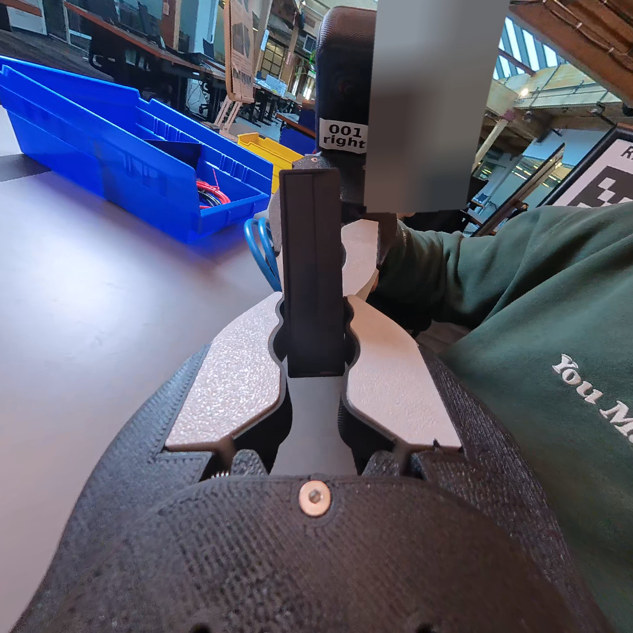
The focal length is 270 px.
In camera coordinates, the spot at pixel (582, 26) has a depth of 134.0 inches.
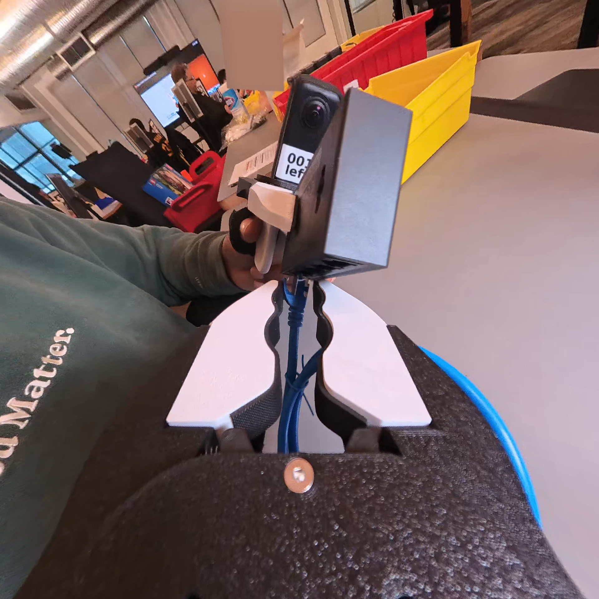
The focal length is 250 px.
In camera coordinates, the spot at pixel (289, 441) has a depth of 5.2 inches.
